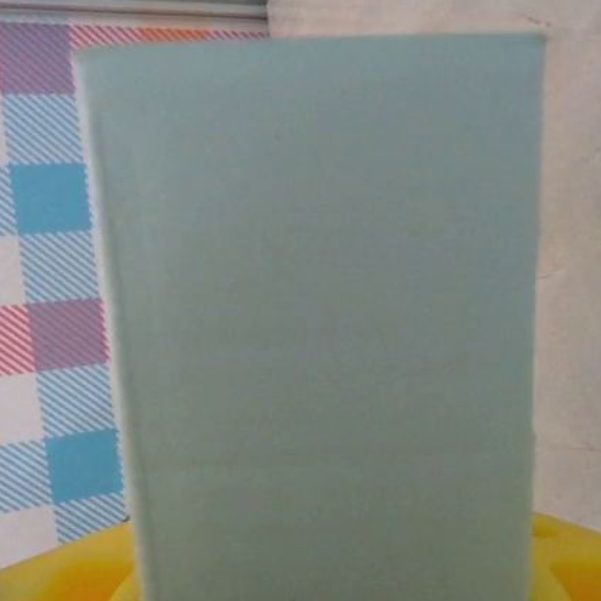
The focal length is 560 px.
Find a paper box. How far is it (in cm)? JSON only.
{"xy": [319, 345], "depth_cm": 5.6}
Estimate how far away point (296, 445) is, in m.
0.058
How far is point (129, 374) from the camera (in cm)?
5.6
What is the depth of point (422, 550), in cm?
6.0
